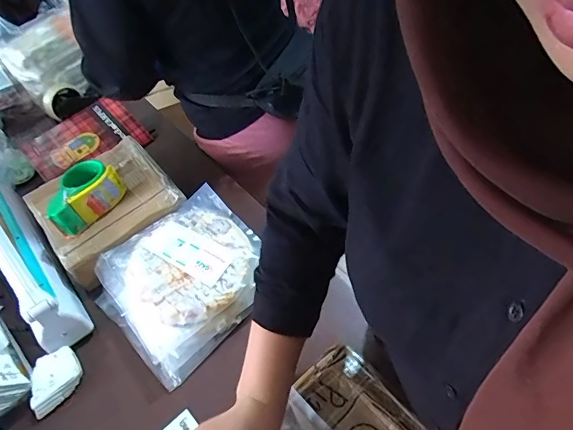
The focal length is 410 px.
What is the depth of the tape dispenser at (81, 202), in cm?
74.2
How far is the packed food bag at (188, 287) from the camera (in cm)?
69.0
